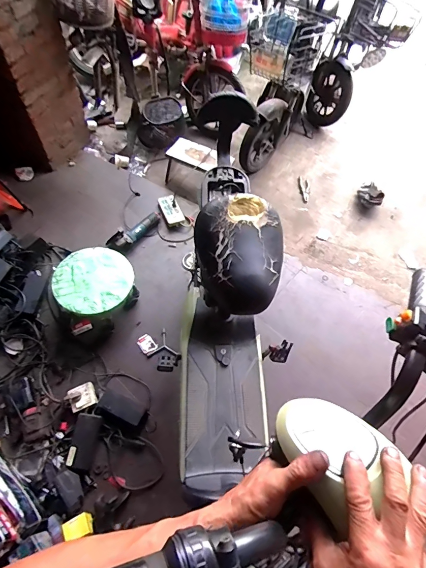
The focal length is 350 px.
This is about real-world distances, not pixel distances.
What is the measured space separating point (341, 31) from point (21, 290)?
2.210 m

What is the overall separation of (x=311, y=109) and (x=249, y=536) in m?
2.387

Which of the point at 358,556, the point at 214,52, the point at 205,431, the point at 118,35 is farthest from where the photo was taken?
the point at 214,52

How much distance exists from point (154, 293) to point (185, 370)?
0.548 m

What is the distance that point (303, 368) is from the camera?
1432 mm

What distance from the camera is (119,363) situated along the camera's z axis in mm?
1367

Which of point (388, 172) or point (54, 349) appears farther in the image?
point (388, 172)

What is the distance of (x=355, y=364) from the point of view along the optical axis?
1.436 meters

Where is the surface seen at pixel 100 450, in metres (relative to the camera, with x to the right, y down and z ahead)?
(-0.386, 0.574, 1.194)

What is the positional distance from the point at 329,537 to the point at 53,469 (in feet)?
3.678

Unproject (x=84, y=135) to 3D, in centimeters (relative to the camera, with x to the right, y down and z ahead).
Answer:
(-69.3, -80.3, 186.9)

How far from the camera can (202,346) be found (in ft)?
3.568

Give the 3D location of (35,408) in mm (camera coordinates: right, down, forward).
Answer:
(-624, 437, 1216)

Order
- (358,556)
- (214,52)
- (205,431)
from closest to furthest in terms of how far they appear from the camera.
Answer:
(358,556), (205,431), (214,52)

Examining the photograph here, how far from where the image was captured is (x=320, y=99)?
217.3 centimetres

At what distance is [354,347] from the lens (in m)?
1.481

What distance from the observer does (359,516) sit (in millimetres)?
296

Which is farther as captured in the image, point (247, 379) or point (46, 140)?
point (46, 140)

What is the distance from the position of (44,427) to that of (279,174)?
5.573ft

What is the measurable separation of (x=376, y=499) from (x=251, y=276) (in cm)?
48.3

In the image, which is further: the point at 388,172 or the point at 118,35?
the point at 388,172

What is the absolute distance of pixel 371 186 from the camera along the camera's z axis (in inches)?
75.79

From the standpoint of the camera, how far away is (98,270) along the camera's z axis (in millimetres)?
1381
